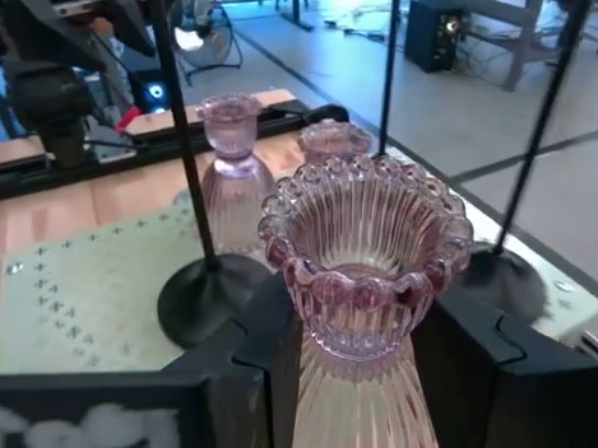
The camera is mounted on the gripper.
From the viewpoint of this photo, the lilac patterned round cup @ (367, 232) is 0.101 m away.
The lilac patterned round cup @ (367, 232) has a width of 0.040 m.
